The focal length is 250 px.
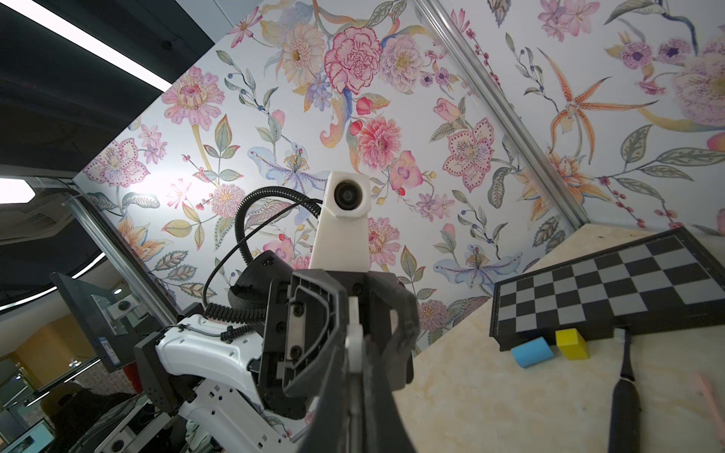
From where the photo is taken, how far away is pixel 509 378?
1.462 feet

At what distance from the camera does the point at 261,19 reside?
0.658 metres

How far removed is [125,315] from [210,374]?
21.38 inches

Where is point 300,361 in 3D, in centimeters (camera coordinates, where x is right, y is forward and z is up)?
(-2.7, 12.8, -6.8)

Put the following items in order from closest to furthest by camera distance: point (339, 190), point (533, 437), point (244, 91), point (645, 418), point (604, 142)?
point (339, 190)
point (645, 418)
point (533, 437)
point (604, 142)
point (244, 91)

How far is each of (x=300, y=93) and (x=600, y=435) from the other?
0.801 meters

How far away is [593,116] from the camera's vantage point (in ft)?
1.574

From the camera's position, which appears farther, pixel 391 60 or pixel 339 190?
pixel 391 60

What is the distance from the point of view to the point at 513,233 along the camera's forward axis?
27.32 inches

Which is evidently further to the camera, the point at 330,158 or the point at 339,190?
the point at 330,158

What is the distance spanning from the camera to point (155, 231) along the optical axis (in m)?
0.696

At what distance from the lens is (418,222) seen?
70.1 cm

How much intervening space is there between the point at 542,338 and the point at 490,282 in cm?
28.2

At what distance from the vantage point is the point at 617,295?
39.2 centimetres

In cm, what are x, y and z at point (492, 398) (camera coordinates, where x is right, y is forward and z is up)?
(24.0, 43.9, -29.3)

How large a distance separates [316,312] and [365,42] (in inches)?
28.03

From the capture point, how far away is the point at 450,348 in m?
0.599

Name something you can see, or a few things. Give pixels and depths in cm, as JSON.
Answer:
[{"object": "small white plug", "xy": [355, 333], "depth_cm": 9.1}, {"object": "black electric toothbrush", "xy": [623, 395], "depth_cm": 31.0}, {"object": "yellow block", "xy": [573, 344], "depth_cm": 38.9}, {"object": "blue cylinder", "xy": [531, 353], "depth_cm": 42.8}]
